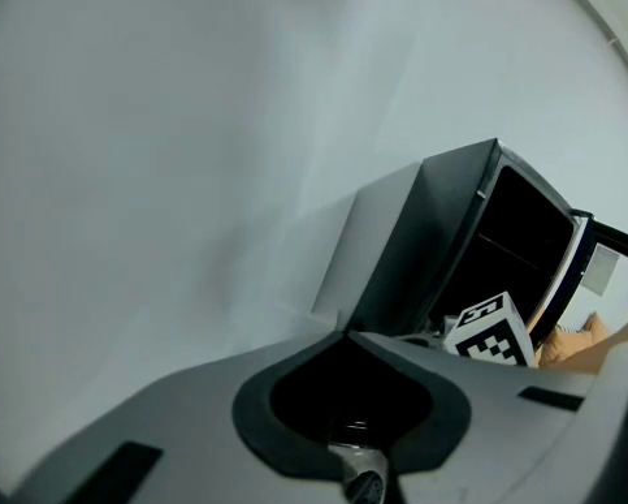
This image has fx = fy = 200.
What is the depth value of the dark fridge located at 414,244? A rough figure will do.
46 cm
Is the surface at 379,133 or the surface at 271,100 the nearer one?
The surface at 271,100
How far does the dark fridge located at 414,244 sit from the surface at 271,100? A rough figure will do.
44 cm
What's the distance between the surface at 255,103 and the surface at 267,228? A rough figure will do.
26 cm
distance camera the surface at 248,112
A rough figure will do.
19 cm
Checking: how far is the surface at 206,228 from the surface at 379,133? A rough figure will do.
54 cm
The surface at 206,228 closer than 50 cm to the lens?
Yep
